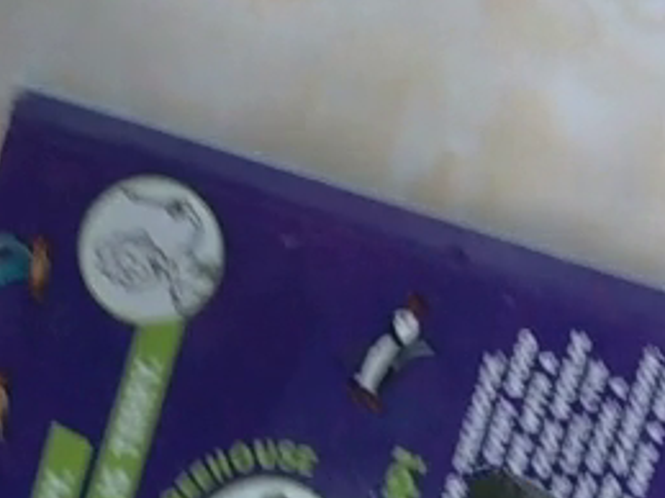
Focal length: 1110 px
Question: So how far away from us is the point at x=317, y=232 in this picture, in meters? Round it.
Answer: 0.19 m

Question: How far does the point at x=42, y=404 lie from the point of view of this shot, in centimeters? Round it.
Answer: 17 cm

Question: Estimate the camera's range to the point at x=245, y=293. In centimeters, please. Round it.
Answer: 18 cm

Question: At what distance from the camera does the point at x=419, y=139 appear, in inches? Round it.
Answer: 8 in

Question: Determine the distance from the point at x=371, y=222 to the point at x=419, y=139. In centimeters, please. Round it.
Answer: 3 cm

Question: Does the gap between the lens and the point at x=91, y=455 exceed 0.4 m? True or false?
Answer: false

